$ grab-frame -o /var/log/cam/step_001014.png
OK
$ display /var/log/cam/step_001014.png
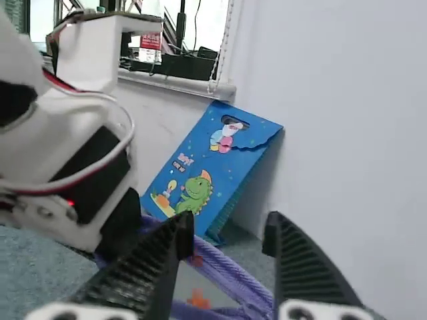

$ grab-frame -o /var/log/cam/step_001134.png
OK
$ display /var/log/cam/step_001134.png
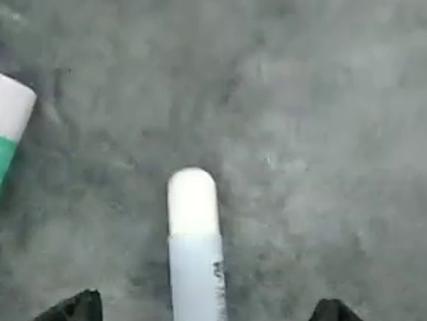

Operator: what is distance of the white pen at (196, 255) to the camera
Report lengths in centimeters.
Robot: approx. 13.6 cm
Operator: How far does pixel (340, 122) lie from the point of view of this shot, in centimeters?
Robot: approx. 15.5 cm
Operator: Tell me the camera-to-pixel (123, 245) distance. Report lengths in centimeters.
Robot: approx. 14.8 cm
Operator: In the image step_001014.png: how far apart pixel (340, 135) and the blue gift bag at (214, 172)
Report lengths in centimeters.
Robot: approx. 22.0 cm
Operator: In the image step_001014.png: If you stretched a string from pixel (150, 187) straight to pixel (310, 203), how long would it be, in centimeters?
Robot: approx. 32.0 cm
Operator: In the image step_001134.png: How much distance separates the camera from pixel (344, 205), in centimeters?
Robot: approx. 15.1 cm
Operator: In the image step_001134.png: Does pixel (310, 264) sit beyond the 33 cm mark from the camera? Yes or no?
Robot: no
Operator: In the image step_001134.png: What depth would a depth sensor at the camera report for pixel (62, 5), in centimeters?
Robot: approx. 15.9 cm
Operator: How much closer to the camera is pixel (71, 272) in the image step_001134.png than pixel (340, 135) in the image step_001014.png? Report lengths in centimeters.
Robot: 31.3 cm
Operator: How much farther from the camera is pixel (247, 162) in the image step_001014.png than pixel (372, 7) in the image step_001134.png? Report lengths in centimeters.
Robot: 35.7 cm
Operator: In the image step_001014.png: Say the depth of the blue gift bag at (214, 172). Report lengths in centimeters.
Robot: approx. 54.5 cm
